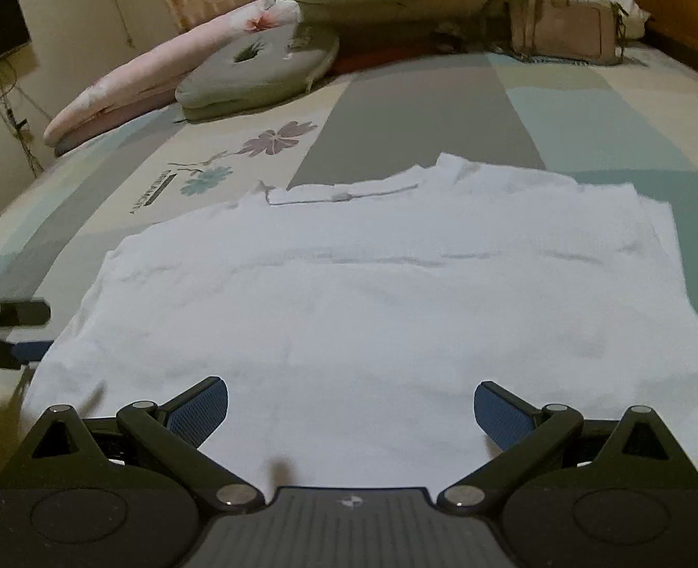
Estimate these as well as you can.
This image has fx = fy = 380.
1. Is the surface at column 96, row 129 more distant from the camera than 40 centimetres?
Yes.
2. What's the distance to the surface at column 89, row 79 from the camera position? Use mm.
Roughly 1744 millimetres from the viewpoint.
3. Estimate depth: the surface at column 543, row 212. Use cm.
Somewhere near 23.3 centimetres.
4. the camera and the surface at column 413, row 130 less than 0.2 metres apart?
No.
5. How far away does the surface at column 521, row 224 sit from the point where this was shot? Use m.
Looks like 0.232 metres.
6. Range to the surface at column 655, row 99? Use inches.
Looks like 14.1 inches.
